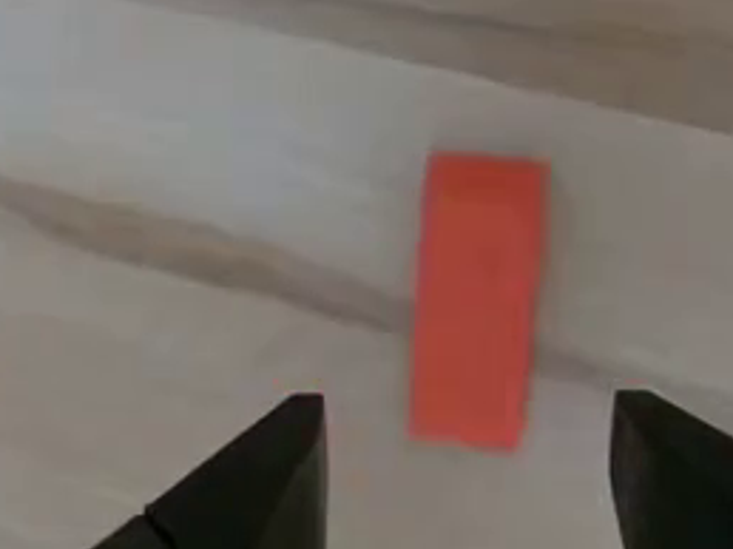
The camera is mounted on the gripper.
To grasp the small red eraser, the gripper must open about 20 mm.
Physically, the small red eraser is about 51 mm in length.
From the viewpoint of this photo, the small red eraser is 157 mm away.
